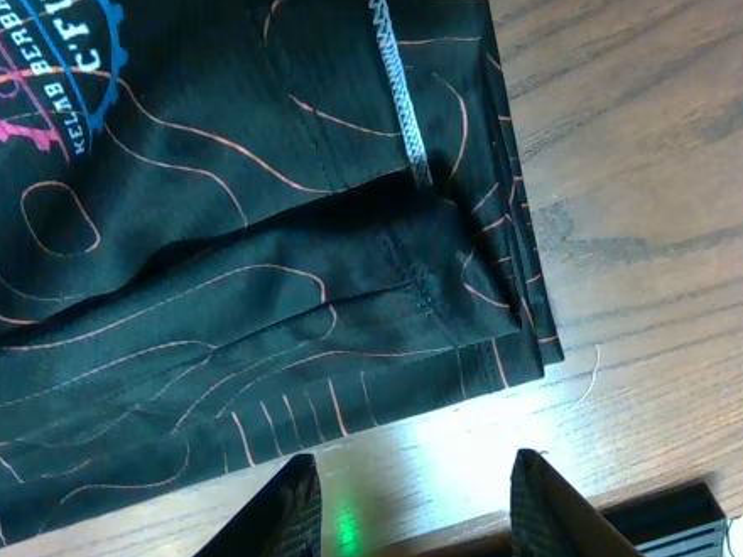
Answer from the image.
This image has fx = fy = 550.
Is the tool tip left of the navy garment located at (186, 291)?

No

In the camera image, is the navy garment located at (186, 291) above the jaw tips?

Yes

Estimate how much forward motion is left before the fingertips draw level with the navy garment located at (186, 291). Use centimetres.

5.2

